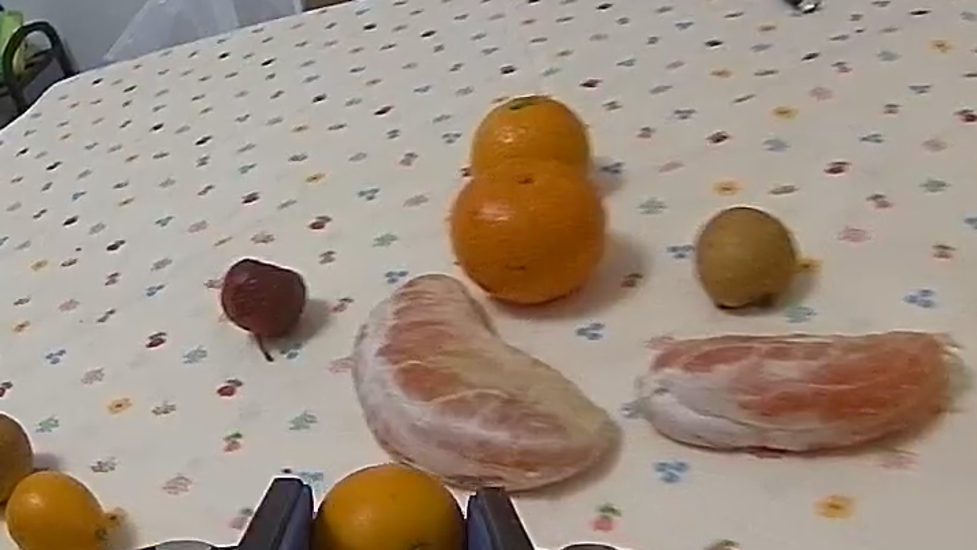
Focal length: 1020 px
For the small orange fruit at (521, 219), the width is 4cm.
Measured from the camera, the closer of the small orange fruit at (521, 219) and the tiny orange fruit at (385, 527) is the tiny orange fruit.
